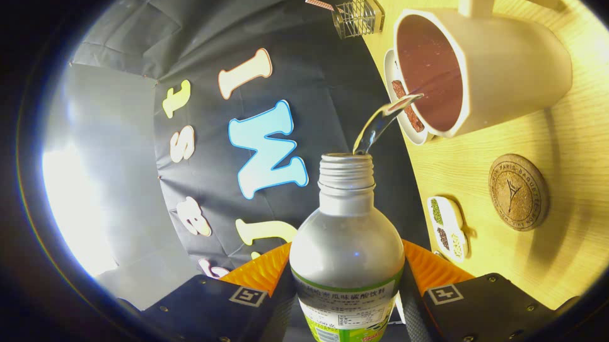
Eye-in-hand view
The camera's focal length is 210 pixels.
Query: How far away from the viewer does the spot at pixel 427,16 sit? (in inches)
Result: 2.2
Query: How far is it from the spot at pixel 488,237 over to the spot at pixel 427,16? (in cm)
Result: 34.1
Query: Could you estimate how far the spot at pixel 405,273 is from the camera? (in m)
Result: 0.094
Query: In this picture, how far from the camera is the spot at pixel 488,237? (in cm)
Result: 20.7
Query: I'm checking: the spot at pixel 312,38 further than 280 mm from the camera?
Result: Yep
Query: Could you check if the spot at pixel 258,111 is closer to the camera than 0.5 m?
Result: Nope
